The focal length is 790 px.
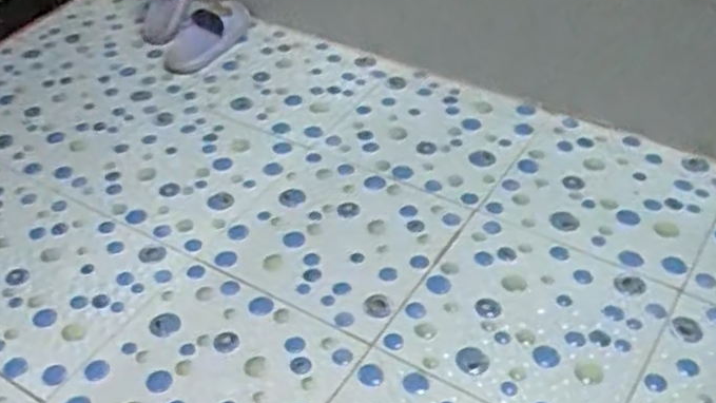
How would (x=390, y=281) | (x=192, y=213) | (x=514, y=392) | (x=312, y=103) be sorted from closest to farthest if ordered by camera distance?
1. (x=514, y=392)
2. (x=390, y=281)
3. (x=192, y=213)
4. (x=312, y=103)

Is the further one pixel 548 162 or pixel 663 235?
pixel 548 162

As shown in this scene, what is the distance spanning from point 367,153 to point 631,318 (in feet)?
1.629

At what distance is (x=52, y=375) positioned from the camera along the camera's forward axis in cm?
96.3

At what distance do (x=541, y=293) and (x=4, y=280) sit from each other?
76.1cm

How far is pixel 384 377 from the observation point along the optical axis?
3.155 ft

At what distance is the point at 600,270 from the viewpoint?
1097mm

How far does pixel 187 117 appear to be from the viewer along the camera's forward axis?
1396mm

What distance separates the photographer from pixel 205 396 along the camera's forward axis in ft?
3.087

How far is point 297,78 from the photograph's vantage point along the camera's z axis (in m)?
1.484

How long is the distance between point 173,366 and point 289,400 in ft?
0.524

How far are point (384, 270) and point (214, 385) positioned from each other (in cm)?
29.2

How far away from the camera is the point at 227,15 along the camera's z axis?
1504 mm

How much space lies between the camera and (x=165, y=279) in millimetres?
1099

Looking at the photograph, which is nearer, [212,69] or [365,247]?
[365,247]

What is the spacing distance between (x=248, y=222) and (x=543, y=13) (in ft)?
2.180

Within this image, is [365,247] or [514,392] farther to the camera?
[365,247]

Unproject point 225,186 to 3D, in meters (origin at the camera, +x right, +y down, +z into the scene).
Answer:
(-0.214, -0.024, 1.260)

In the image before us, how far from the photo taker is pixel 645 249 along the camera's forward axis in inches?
44.37

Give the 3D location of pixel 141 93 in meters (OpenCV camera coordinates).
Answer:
(-0.393, -0.196, 1.425)

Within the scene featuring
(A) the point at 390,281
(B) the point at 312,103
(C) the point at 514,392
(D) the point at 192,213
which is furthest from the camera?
(B) the point at 312,103

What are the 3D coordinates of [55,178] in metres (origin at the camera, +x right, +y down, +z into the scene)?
(-0.499, -0.038, 1.269)

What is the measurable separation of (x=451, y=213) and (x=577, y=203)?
0.611 feet
